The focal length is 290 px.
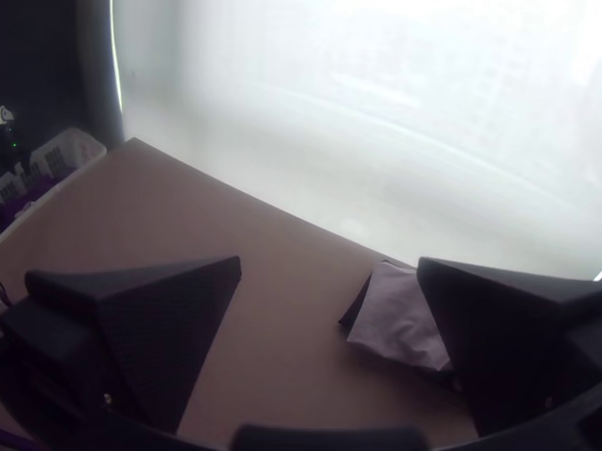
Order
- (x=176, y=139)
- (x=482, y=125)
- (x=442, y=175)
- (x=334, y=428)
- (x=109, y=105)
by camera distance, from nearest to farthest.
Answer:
(x=334, y=428) → (x=482, y=125) → (x=442, y=175) → (x=176, y=139) → (x=109, y=105)

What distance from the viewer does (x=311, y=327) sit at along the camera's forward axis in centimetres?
48.8

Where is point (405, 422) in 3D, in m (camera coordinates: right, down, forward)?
(0.156, 0.329, 0.366)

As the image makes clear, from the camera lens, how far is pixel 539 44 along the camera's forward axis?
0.287 m

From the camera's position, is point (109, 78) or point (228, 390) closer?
point (228, 390)

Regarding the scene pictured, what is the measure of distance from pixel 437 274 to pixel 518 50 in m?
0.506

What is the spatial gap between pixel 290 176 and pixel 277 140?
0.352ft

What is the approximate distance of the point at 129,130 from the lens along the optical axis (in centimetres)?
111.3

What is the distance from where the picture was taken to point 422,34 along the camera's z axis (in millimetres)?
397

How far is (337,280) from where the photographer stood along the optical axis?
56.0 centimetres

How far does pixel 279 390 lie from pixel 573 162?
69.2 centimetres

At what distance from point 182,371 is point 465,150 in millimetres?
592

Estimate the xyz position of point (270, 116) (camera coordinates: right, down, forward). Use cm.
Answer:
(-8.2, -27.1, 68.4)

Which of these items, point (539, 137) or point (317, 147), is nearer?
point (539, 137)

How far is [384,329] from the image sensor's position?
0.435 meters

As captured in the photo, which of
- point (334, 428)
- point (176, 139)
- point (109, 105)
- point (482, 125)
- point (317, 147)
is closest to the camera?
point (334, 428)

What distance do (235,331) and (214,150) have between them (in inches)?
23.61

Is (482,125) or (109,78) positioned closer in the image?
(482,125)

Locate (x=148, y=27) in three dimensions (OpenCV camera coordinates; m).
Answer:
(-0.535, -0.628, 0.686)

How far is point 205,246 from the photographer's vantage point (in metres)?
0.588

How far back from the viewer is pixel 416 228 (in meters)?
0.679

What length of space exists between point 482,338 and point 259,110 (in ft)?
2.364

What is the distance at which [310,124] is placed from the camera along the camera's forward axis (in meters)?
0.642
